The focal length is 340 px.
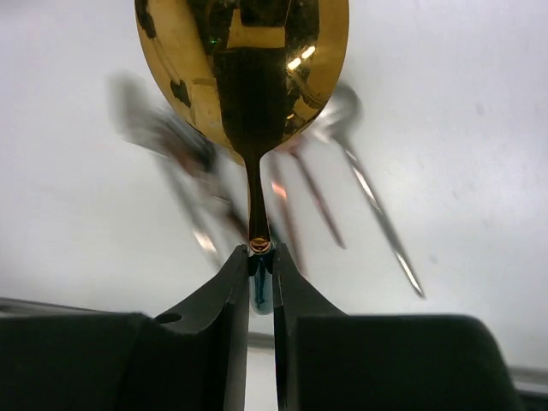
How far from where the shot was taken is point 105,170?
1.092ft

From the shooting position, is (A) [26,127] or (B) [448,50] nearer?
(B) [448,50]

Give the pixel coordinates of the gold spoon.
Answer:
[242,68]

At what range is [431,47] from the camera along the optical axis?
221 mm

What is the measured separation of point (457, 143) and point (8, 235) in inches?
19.72

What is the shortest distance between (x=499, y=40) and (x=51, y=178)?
1.350 feet

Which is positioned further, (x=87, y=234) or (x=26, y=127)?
(x=87, y=234)

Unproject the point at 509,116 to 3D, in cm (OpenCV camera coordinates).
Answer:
(15.9, -6.3, 22.8)

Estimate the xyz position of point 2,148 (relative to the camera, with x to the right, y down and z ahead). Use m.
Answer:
(-0.289, -0.063, 0.353)

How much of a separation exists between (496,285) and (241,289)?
0.916ft

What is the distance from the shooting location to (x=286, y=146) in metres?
0.28

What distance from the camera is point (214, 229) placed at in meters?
0.33

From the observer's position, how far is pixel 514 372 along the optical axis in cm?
32.1

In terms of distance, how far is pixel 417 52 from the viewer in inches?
8.85

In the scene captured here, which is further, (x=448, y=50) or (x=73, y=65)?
(x=73, y=65)

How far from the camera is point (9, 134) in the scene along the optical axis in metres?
0.34

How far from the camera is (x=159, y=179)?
1.055 ft

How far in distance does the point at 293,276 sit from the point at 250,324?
0.02 meters
